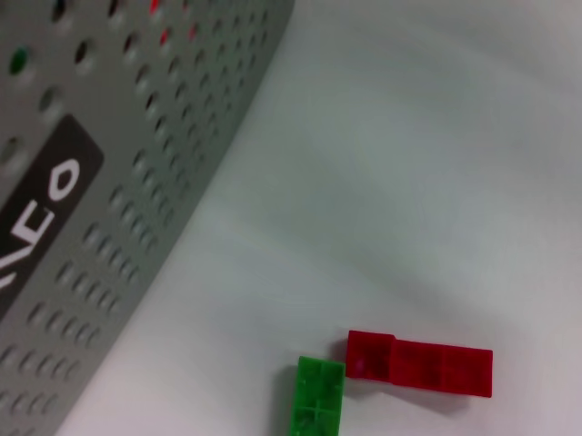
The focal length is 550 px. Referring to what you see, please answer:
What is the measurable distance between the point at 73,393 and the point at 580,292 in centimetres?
17.9

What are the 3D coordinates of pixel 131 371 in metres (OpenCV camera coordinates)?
(-0.053, 0.052, 0.192)

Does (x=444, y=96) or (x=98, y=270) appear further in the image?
(x=444, y=96)

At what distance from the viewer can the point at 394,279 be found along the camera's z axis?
206 mm

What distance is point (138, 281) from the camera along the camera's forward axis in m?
0.174

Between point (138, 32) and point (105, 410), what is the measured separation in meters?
0.133

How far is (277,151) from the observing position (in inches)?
8.63

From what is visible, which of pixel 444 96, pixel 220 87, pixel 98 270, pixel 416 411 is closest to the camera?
pixel 98 270

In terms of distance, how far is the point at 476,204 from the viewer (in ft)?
0.708

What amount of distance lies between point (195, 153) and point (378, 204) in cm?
7.9

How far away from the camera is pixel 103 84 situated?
0.335 ft

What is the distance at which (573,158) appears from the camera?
0.223 m

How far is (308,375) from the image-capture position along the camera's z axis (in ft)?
0.606

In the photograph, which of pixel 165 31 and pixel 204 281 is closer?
pixel 165 31

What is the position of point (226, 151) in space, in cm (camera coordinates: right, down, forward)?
(-2.2, -2.7, 21.0)

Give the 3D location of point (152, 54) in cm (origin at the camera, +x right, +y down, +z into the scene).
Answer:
(-2.7, -3.5, 11.5)

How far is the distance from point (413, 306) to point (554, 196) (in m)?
0.073

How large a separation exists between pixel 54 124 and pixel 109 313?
0.270 feet

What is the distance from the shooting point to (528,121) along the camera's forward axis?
0.746 feet

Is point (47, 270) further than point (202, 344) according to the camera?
No

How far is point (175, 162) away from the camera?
15.6cm

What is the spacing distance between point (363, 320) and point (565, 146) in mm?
110

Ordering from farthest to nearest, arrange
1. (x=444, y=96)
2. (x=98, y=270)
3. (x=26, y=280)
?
1. (x=444, y=96)
2. (x=98, y=270)
3. (x=26, y=280)
